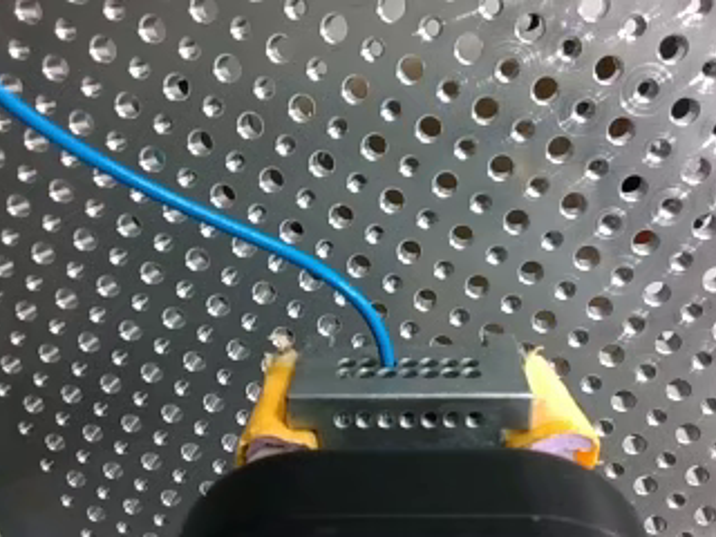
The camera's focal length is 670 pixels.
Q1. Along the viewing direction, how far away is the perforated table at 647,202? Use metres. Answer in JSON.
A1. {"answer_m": 0.227}

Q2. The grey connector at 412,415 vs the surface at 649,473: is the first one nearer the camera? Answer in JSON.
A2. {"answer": true}

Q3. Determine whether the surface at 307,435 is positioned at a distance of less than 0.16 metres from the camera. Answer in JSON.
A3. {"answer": true}

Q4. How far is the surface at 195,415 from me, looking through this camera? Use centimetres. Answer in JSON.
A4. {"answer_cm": 29.0}

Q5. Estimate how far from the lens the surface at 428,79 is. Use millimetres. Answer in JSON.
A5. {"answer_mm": 226}

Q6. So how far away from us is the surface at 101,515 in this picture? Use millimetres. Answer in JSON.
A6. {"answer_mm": 321}

